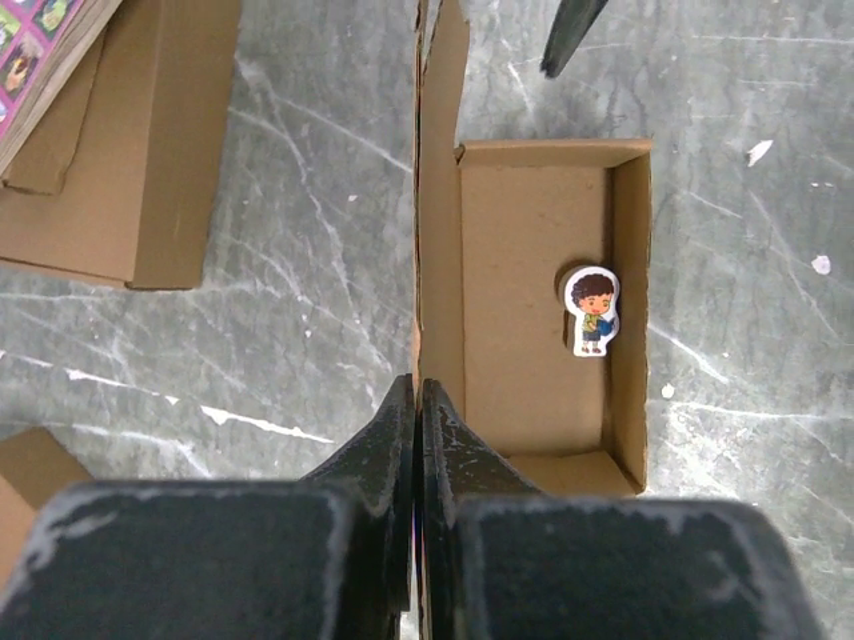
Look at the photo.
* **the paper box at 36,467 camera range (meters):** 0.366
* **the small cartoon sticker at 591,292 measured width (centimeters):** 2.5
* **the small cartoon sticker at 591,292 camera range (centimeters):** 28.5
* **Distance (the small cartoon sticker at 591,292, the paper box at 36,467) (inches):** 15.5
